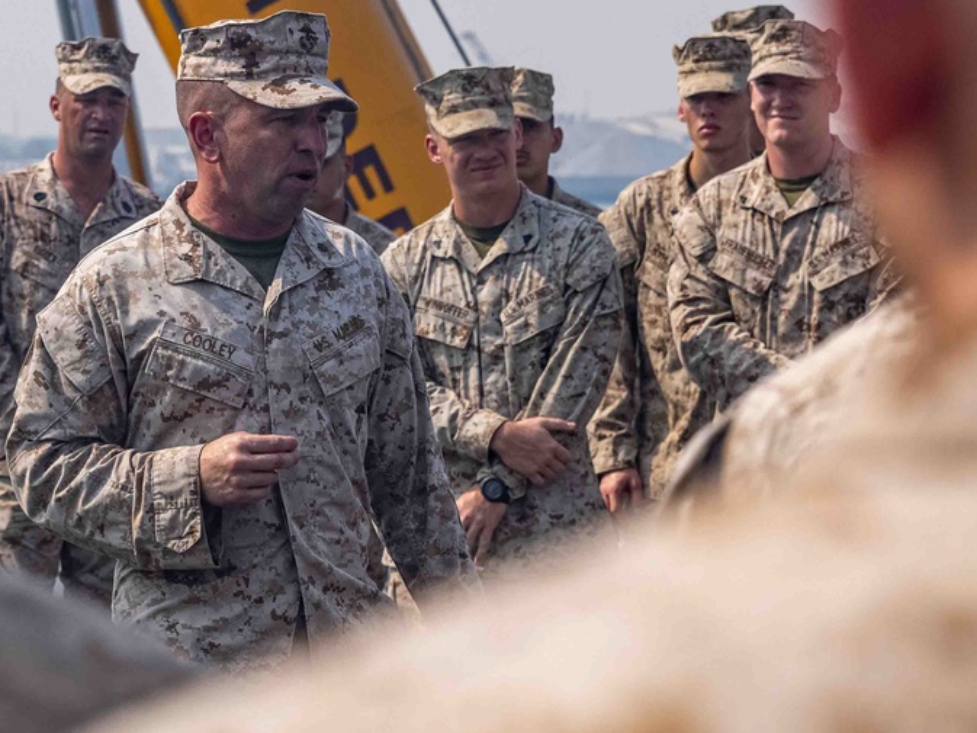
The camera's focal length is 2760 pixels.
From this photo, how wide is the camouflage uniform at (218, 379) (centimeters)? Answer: 60.1 cm
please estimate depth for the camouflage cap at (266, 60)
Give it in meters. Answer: 4.251 m
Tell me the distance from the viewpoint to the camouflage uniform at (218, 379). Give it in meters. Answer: 3.988 m
